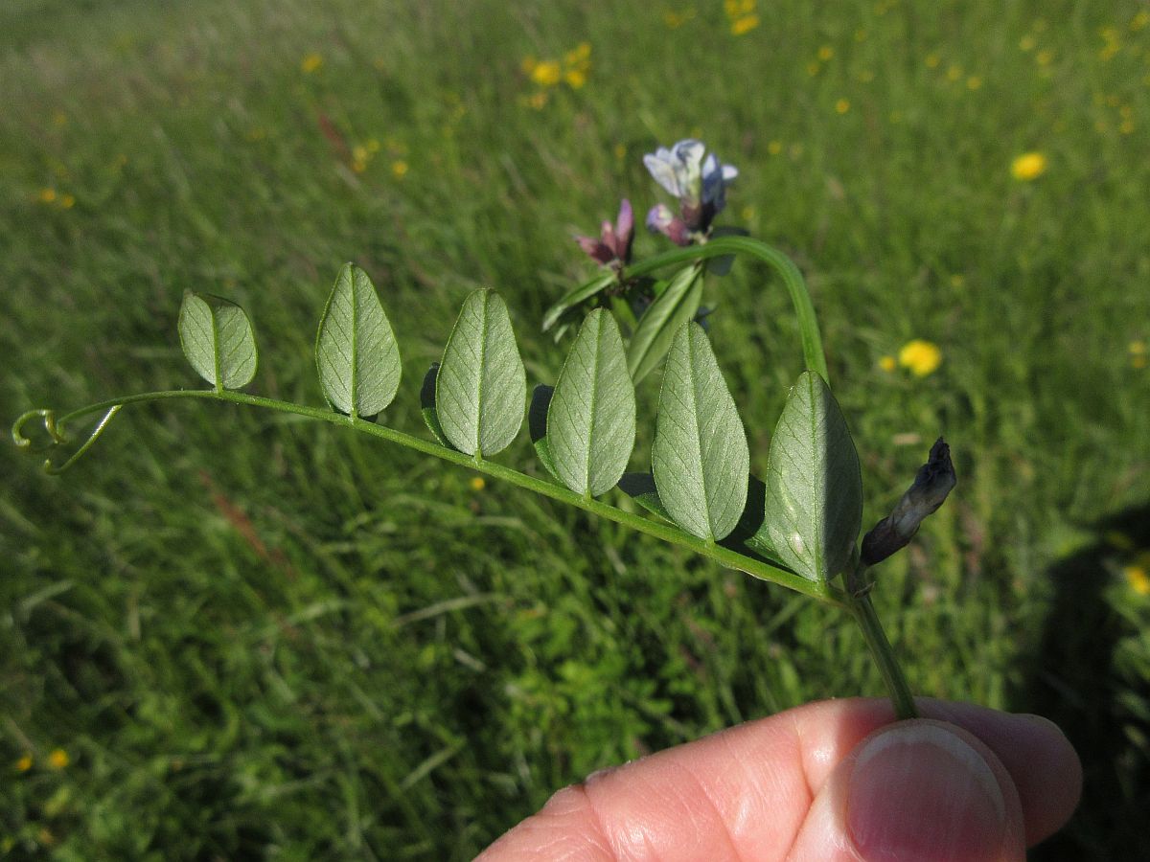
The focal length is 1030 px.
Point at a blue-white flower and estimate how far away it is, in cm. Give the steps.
Location: (692, 180)
Edges: (666, 147), (717, 214)
Span in pixels = √((717 − 666)² + (214 − 147)²) = 84 px
Physical span ≈ 1.0 cm
Depth = focal length × physical span ÷ span in pixels = 1030 × 1.0 ÷ 84 = 12.3 cm
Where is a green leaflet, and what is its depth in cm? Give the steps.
Location: (700, 441)
Edges: (685, 323), (708, 539)
Span in pixels = √((708 − 685)² + (539 − 323)²) = 217 px
Physical span ≈ 2.0 cm
Depth = focal length × physical span ÷ span in pixels = 1030 × 2.0 ÷ 217 = 9.5 cm
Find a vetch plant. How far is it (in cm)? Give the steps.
Location: (599, 409)
Edges: (27, 416), (951, 478)
Span in pixels = √((951 − 27)² + (478 − 416)²) = 926 px
Physical span ≈ 8.7 cm
Depth = focal length × physical span ÷ span in pixels = 1030 × 8.7 ÷ 926 = 9.7 cm
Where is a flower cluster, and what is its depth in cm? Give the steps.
Location: (689, 192)
Edges: (593, 259), (720, 162)
Span in pixels = √((720 − 593)² + (259 − 162)²) = 160 px
Physical span ≈ 1.9 cm
Depth = focal length × physical span ÷ span in pixels = 1030 × 1.9 ÷ 160 = 12.2 cm
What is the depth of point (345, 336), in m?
0.101
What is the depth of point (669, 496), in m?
0.094
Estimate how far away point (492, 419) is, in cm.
9.7
